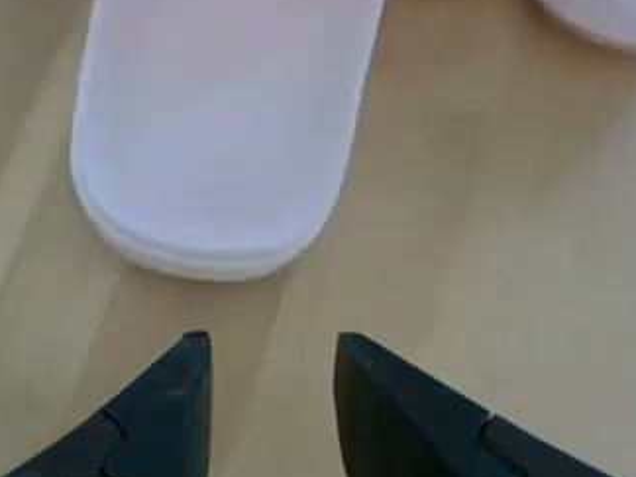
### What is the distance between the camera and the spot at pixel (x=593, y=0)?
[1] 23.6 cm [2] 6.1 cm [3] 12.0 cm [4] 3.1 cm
[1]

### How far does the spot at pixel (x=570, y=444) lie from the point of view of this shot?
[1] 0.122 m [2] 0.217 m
[2]

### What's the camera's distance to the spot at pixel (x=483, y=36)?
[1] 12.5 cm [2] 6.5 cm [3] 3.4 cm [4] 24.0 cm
[4]

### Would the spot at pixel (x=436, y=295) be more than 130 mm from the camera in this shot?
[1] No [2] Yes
[2]

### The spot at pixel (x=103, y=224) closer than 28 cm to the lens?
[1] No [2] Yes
[2]

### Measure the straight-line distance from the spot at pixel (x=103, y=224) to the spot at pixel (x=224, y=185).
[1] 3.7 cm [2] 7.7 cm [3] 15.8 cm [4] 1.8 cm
[1]

